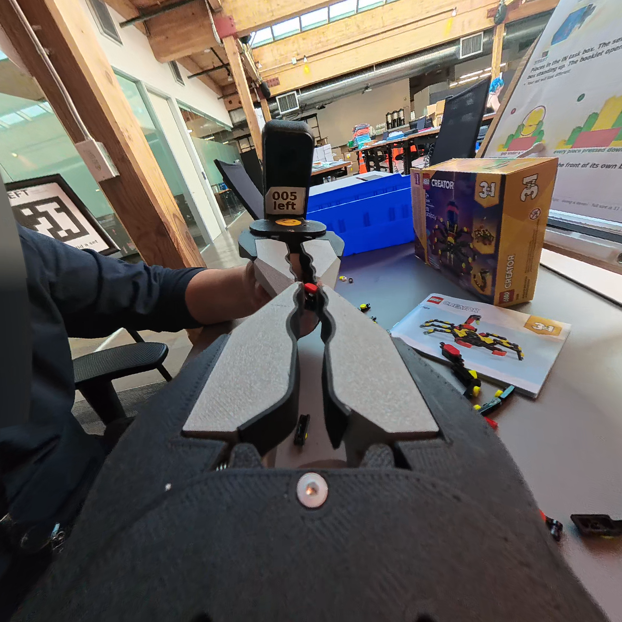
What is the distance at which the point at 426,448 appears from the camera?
6.1 centimetres

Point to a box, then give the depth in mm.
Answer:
(481,232), 271 mm

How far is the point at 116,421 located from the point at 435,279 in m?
0.625

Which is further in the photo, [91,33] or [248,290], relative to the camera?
[91,33]

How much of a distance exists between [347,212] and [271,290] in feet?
1.183

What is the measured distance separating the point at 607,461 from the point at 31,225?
4.347ft

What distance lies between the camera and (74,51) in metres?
0.794

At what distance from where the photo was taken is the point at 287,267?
0.584 ft

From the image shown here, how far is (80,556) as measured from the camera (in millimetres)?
45

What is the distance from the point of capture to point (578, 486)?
14.8 centimetres

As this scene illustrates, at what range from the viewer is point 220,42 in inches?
155.79

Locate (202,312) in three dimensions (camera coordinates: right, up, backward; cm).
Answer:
(-16.3, -0.2, -39.3)

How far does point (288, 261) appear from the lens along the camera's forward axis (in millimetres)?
186

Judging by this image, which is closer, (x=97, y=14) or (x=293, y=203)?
(x=293, y=203)

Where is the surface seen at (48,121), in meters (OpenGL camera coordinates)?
(-2.601, 1.879, -2.585)

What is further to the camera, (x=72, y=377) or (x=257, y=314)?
(x=72, y=377)

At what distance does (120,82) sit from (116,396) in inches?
183.35

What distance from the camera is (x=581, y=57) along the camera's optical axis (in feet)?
0.878
